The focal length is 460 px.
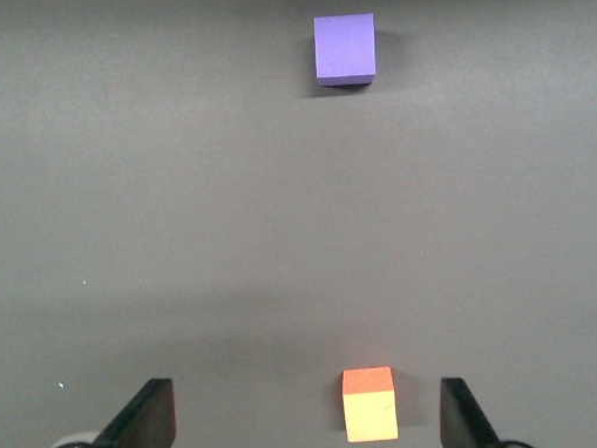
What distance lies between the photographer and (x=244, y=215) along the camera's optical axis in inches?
22.16

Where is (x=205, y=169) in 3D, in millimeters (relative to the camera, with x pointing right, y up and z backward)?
(-111, 66, -559)

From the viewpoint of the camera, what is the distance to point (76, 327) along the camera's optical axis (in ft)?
2.00

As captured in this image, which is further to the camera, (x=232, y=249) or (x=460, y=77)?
(x=232, y=249)

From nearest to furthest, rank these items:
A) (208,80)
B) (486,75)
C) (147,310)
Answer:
(486,75), (208,80), (147,310)

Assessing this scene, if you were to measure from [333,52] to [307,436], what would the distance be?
481 millimetres

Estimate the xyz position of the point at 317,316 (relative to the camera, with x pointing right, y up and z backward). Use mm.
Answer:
(24, -117, -573)

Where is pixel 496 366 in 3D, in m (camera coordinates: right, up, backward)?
(0.253, -0.182, -0.558)

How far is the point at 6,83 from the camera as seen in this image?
0.57 m

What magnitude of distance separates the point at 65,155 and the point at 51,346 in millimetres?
255

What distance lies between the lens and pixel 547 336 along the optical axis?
1.788 feet

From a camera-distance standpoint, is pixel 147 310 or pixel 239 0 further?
pixel 147 310

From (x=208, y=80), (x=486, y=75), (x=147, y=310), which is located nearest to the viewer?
(x=486, y=75)

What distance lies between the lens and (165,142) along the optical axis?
55.9cm

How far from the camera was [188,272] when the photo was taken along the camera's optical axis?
58.2 cm

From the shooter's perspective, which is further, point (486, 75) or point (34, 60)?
point (34, 60)

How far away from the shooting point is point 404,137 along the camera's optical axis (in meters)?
0.53

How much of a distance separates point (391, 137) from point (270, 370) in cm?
33.1

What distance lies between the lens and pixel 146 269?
1.925 ft

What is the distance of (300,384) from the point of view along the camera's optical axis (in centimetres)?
58.9

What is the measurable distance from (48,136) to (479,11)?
52.9 cm

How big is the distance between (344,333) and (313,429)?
0.14m

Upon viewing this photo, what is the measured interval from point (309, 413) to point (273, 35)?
474 mm
